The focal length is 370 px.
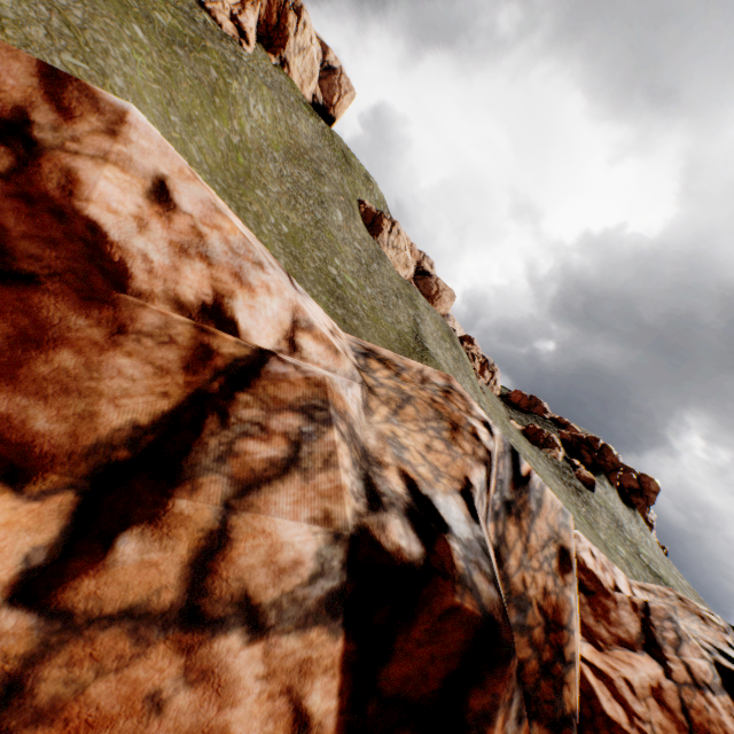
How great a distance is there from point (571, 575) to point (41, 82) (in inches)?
433

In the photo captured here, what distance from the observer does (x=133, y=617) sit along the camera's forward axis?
8.68ft

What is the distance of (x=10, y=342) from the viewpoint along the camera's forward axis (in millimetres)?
3102

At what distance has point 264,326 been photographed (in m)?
4.79

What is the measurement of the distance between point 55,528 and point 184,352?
5.66ft

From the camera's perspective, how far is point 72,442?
10.2 feet

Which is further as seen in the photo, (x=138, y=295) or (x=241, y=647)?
(x=138, y=295)

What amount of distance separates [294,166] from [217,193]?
23998mm

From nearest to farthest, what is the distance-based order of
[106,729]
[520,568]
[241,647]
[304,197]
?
[106,729], [241,647], [520,568], [304,197]

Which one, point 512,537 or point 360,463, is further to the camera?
point 512,537

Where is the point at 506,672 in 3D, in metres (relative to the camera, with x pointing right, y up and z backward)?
(1.54, -3.37, -4.05)

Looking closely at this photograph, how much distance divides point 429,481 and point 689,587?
73.6 metres

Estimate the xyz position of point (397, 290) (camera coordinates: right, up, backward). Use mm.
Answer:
(4117, 10332, -49719)

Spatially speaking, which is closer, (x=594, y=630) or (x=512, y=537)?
(x=512, y=537)

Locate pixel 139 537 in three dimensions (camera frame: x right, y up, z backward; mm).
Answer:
(-1776, -1329, -2863)

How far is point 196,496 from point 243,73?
156ft

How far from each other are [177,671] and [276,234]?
102 feet

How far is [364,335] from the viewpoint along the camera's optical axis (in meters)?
29.0

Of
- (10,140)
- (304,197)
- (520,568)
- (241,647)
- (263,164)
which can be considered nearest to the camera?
(241,647)

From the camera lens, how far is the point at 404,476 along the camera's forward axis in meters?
4.83

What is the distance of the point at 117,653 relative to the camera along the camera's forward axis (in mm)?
2549

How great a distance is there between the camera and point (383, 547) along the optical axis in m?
3.83

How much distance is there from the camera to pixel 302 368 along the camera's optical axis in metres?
4.25
